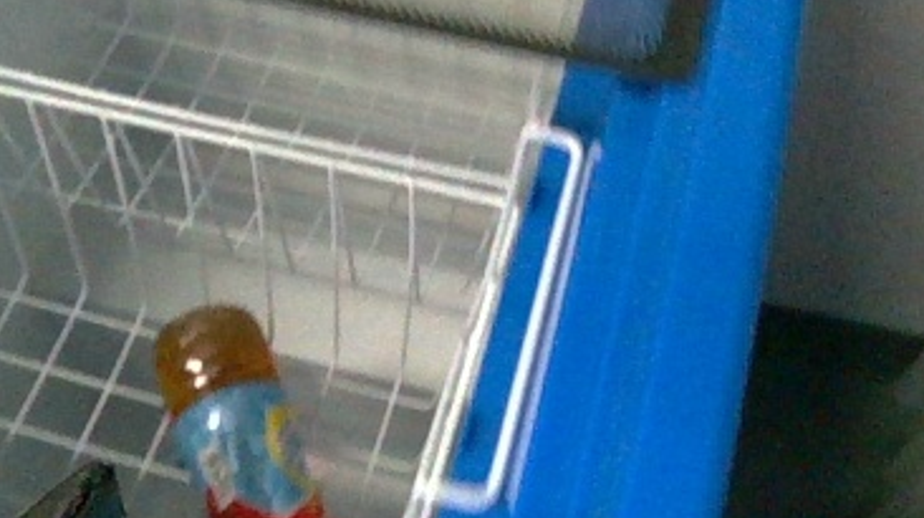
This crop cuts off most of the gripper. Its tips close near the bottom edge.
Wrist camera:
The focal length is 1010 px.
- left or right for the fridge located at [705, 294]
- I'm going with right.
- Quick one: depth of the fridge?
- Estimated at 26.5 centimetres.
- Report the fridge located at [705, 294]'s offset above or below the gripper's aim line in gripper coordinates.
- It's 6.6 centimetres down.
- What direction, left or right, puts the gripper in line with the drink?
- Left for the drink.
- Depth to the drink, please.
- Looks like 46.7 centimetres.
